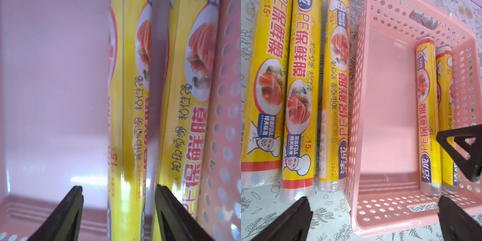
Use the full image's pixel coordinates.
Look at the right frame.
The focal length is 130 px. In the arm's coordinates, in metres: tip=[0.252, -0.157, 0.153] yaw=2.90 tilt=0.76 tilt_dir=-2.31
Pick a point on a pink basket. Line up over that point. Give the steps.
Pink basket: pixel (396, 210)
Spot straight below the gripper: (354, 183)
Offset right in the picture ≈ 0.068 m
Offset up in the picture ≈ -0.044 m
Picture right, in the arm's axes = (cos(yaw), sin(yaw)) = (cos(2.90), sin(2.90)) = (-0.971, 0.239)
Picture up, in the arm's axes = (-sin(yaw), cos(yaw)) = (-0.239, -0.971)
Move = offset right × picture right + offset up × picture up = 0.068 × (-0.971, 0.239) + (-0.044) × (-0.239, -0.971) = (-0.056, 0.059) m
New position = tip + move = (0.252, -0.157) + (-0.056, 0.059) = (0.196, -0.098) m
Length of the move = √((-0.056)² + 0.059²) = 0.081 m
Already lined up (within 0.02 m)? 0.081 ≥ 0.02, so no
